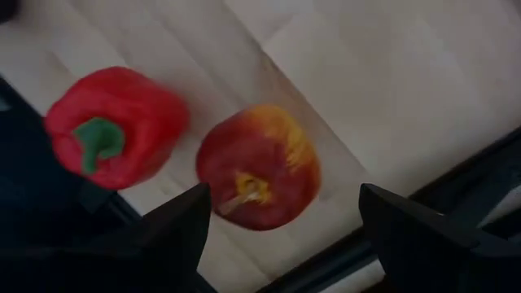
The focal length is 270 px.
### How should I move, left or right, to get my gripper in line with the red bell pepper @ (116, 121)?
left

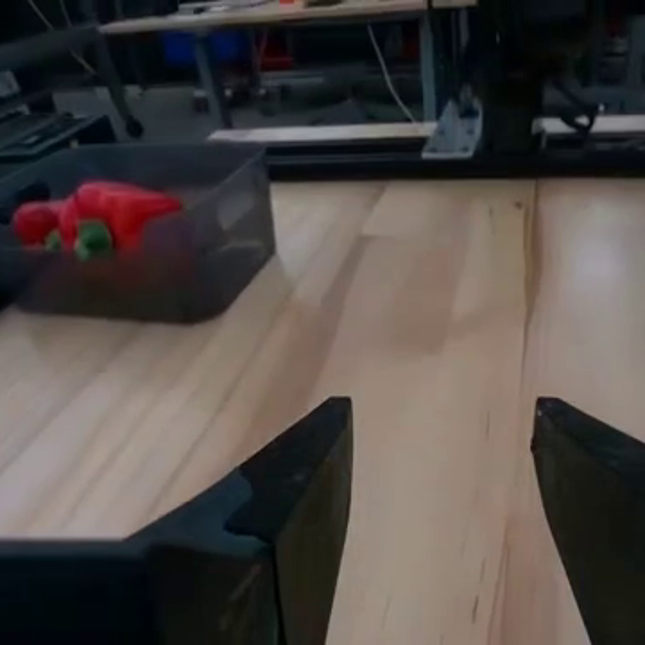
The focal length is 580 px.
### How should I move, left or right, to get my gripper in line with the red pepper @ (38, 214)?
left

